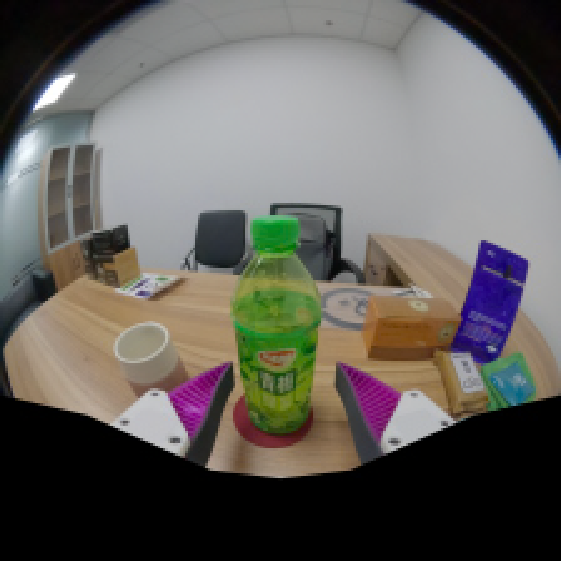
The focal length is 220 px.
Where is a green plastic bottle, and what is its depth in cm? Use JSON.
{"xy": [276, 301], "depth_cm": 12.7}
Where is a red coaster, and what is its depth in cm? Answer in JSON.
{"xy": [241, 422], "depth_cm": 19.7}
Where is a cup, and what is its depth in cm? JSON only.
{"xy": [154, 366], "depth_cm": 17.9}
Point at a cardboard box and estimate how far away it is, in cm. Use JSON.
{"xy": [396, 329], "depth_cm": 26.3}
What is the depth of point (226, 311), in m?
0.417
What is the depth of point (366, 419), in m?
0.076
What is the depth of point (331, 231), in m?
1.208
